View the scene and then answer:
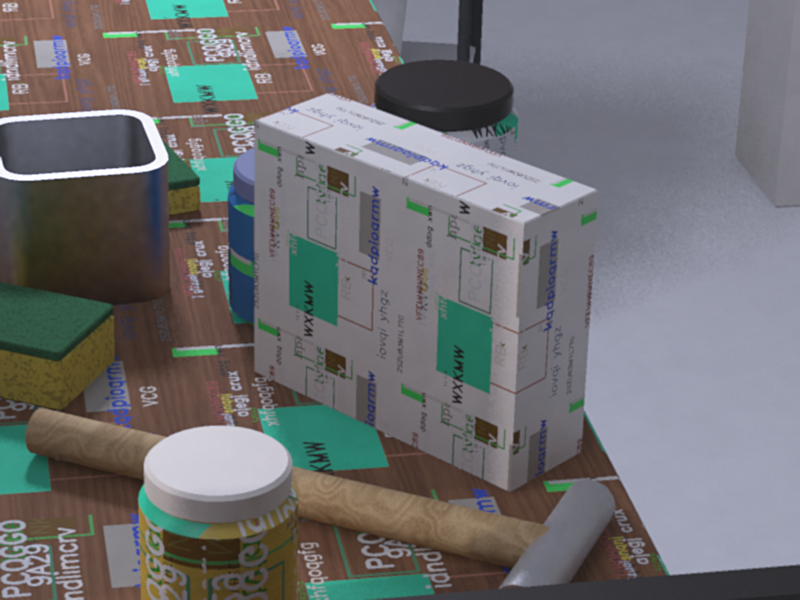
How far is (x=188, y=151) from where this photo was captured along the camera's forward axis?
1.713m

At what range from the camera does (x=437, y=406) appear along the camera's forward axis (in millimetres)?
1320

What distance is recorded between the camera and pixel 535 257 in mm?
1249

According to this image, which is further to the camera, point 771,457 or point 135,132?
point 771,457

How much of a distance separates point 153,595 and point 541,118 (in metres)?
2.904

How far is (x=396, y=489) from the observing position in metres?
1.303

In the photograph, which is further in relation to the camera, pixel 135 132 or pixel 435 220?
pixel 135 132

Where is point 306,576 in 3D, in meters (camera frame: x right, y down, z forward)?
(-0.047, 0.139, 1.224)

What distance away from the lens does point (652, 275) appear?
345.6cm

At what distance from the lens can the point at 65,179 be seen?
1.449 metres

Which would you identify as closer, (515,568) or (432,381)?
(515,568)

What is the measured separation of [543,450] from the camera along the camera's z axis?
131.3 cm

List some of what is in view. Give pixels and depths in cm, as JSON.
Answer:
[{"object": "bin", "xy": [85, 211], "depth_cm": 146.1}, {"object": "hammer", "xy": [374, 505], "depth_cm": 124.5}]

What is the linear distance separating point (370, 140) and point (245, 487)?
0.286 meters

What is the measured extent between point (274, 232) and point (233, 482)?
286 millimetres

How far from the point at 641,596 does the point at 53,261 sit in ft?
2.073

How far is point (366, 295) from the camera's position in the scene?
133.1cm

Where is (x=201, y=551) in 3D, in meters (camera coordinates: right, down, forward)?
(-0.090, 0.114, 1.104)
